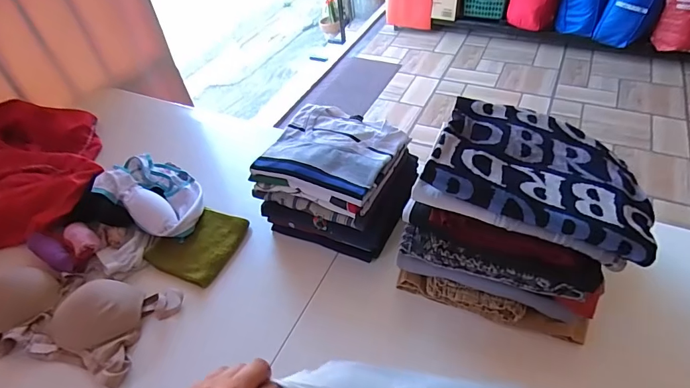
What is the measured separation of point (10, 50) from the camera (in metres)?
1.039

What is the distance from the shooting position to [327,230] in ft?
2.300

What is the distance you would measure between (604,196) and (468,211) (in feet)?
0.556

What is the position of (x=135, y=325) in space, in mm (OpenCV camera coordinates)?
(-327, 205, 666)

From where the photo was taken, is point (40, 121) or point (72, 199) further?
point (40, 121)

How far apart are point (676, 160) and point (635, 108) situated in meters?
0.380

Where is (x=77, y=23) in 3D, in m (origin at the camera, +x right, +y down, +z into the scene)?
(-0.725, -0.463, 1.139)

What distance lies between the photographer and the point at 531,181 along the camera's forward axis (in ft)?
1.800

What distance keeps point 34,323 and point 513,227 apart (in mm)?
738

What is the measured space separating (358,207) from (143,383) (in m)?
0.401

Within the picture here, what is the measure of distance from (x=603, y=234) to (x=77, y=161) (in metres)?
0.918

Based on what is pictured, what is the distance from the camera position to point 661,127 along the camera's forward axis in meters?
2.001

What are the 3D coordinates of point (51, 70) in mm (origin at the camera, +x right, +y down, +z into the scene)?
(-783, -330, 1123)

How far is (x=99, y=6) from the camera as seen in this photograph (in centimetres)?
117.4

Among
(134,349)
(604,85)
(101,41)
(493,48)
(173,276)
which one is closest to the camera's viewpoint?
(134,349)

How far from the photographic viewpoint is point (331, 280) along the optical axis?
2.317 ft

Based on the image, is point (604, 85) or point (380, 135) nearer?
point (380, 135)

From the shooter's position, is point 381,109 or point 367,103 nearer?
point 381,109

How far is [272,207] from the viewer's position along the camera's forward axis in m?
0.749

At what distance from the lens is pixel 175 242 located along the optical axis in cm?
77.1

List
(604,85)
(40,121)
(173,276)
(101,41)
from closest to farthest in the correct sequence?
(173,276) < (40,121) < (101,41) < (604,85)

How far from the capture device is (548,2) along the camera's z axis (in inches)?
95.12

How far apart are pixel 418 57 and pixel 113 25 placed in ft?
6.127
